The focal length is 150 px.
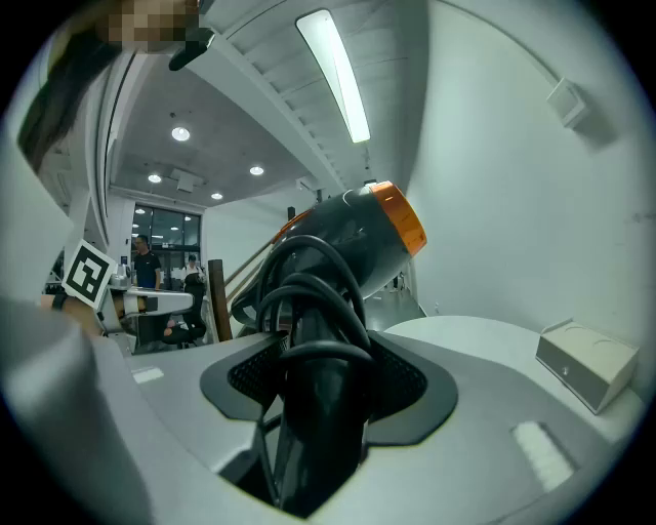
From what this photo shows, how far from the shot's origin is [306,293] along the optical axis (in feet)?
0.31

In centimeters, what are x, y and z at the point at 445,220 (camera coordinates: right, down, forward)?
(99.3, -30.7, 111.5)

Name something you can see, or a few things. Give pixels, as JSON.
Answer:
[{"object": "black cord", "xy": [308, 282]}]

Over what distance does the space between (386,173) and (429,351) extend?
120.25 inches

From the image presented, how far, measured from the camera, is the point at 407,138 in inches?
60.31

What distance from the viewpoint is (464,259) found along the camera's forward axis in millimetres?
864

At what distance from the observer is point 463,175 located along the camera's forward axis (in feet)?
2.20

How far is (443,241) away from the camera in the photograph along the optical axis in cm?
124.5

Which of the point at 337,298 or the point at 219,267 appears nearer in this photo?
the point at 337,298

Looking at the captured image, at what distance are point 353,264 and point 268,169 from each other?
4113mm

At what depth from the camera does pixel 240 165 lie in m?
2.91

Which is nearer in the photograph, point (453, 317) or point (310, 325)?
point (310, 325)

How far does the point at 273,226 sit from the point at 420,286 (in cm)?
310.8

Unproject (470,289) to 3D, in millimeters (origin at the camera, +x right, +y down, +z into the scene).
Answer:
(938, 214, 794)

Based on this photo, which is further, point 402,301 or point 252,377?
point 402,301

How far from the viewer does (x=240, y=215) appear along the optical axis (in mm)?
2457

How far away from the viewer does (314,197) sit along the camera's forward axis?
5.33 meters

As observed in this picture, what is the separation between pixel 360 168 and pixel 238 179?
3098mm
